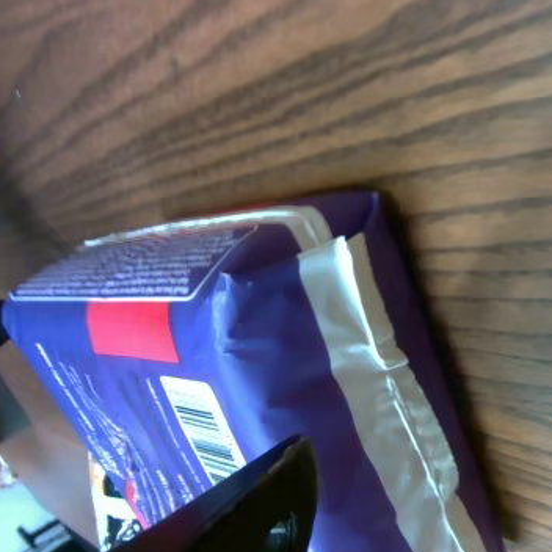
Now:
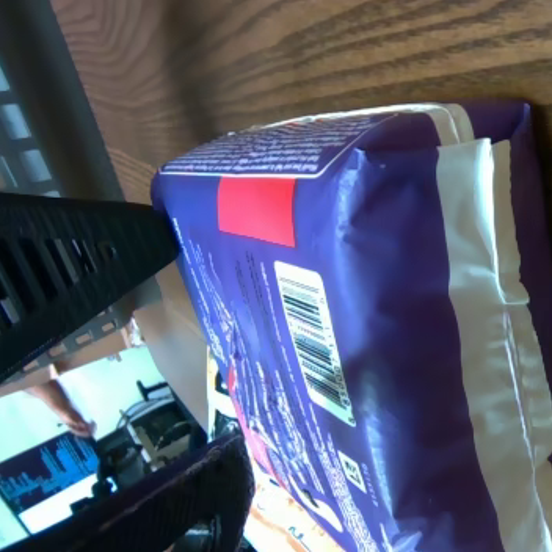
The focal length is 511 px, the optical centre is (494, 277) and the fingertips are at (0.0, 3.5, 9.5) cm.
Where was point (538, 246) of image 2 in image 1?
[407, 307]
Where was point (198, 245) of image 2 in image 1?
[71, 367]
